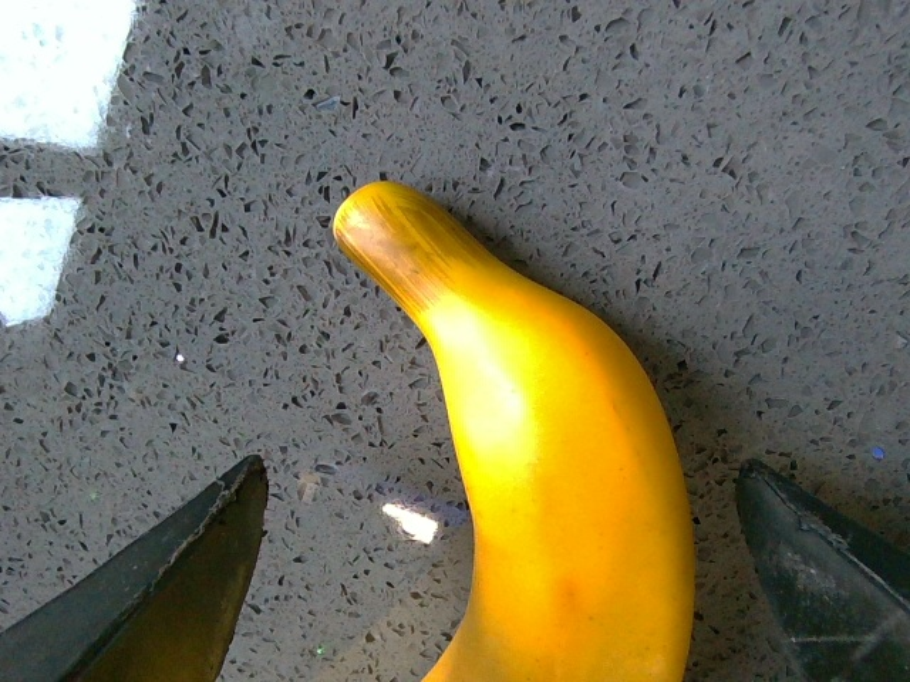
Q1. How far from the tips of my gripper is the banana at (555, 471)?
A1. 18 millimeters

